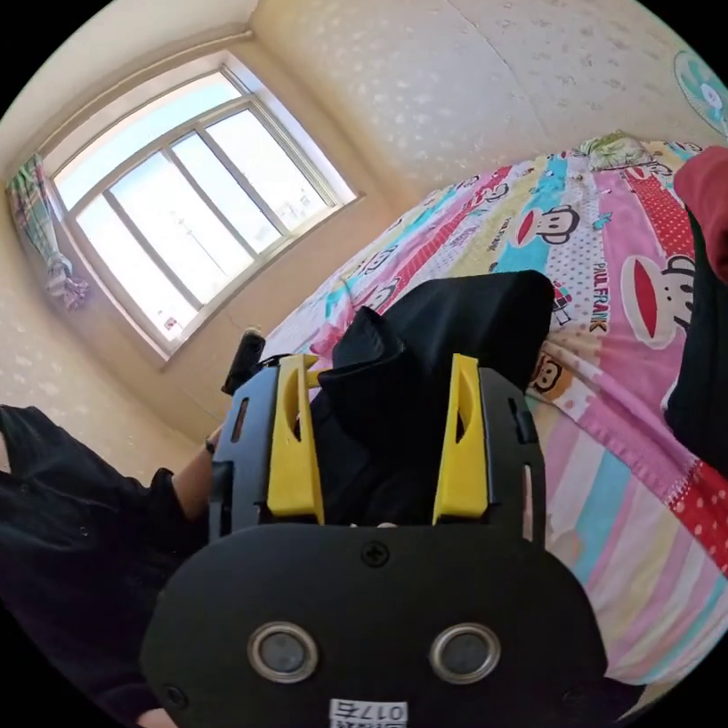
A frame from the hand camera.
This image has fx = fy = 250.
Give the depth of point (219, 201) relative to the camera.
1.25m
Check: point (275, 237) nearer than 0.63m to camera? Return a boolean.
false
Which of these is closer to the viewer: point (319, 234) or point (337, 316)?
point (337, 316)
